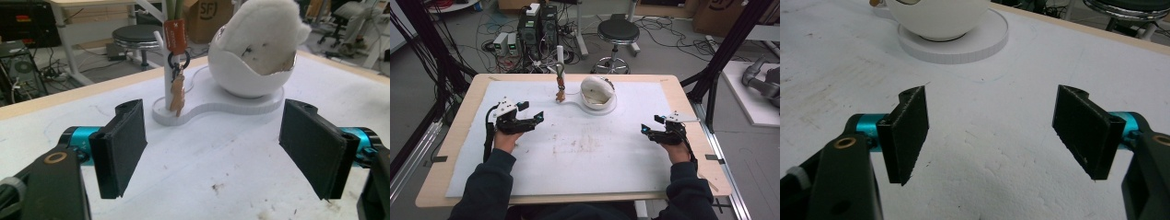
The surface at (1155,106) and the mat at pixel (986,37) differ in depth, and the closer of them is the surface at (1155,106).
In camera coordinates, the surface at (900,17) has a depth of twenty-three centimetres.
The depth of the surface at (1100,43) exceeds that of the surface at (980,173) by fourteen centimetres.
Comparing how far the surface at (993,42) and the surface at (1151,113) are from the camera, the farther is the surface at (993,42).
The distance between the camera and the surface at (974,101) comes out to twenty-one centimetres.
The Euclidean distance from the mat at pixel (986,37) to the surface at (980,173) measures nineteen centimetres.
